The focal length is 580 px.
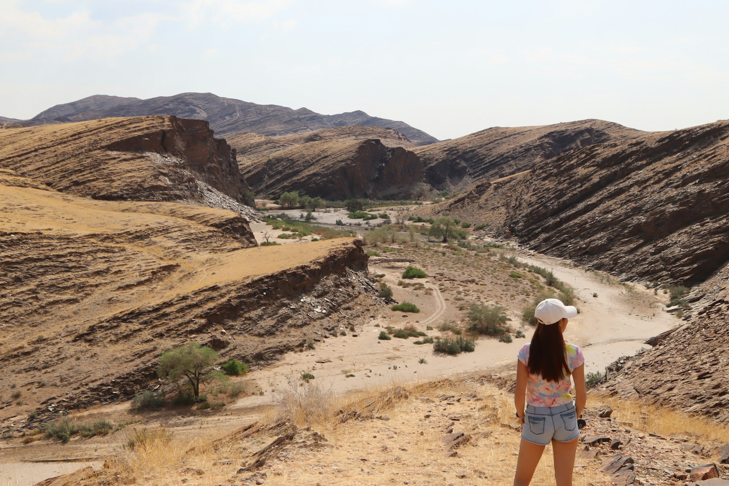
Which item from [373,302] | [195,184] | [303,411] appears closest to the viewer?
[303,411]

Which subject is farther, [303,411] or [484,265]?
[484,265]

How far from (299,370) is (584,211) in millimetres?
30869

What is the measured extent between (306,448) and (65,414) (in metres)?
9.04

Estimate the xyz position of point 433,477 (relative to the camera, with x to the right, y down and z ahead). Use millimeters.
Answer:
(704, 2432, 5951)

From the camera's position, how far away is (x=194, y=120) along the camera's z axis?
145 feet

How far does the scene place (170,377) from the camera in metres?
14.3

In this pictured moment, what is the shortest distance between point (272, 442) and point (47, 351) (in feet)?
36.0

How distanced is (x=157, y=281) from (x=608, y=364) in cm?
1461

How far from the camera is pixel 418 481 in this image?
5817 mm

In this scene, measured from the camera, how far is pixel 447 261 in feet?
110

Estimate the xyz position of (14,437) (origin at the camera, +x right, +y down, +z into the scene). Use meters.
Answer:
(-7.87, 4.37, 12.30)

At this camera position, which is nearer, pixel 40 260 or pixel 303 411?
pixel 303 411

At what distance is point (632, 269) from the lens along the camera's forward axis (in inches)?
1310

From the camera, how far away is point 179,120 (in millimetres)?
41921

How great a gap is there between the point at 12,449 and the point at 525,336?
637 inches

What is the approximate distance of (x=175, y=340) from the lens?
52.7 ft

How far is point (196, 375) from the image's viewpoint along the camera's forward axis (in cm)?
1447

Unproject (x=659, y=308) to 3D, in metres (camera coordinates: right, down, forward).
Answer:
(12.87, 2.96, 26.41)

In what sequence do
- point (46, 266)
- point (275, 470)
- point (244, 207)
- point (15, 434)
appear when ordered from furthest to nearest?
point (244, 207) > point (46, 266) > point (15, 434) > point (275, 470)

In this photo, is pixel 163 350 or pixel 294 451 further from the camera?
pixel 163 350

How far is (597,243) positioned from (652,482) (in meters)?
33.9

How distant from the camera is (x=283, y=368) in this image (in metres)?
16.7
